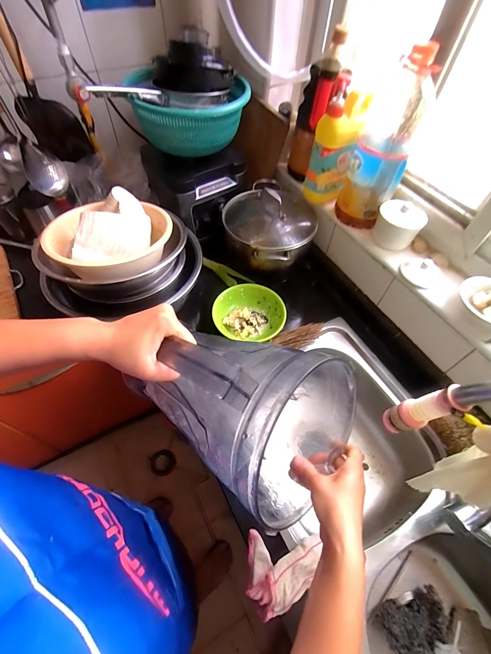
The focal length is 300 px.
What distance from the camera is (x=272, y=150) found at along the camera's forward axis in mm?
823

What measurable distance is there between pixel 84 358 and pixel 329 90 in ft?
2.32

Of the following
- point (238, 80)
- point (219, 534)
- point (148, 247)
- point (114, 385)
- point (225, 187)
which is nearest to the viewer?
point (148, 247)

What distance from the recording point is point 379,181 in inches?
24.49

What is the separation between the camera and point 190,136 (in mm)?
665

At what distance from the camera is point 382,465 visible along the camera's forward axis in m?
0.70

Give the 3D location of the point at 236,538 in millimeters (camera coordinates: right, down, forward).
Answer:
(-34, 767, 1093)

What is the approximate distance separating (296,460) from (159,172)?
29.22 inches

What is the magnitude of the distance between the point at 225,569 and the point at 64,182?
132.9cm

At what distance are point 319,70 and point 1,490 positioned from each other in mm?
852

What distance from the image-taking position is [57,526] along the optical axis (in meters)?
0.26

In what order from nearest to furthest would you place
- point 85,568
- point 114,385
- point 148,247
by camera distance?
point 85,568, point 148,247, point 114,385

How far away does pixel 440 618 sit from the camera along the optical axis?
1.790 ft

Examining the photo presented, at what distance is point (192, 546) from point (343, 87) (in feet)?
4.59

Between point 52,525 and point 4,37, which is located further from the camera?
point 4,37

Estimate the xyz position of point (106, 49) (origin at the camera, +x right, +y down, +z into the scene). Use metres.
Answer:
(-0.370, -0.738, 0.801)

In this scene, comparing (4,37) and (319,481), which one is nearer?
(319,481)

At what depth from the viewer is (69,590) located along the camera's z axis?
0.21 m

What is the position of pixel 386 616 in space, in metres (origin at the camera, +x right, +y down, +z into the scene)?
(0.249, 0.512, 0.532)

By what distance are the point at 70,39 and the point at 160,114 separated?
50.8 cm

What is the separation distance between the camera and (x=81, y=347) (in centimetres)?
30.4

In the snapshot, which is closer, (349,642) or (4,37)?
(349,642)

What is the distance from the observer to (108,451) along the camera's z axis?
1.31 m
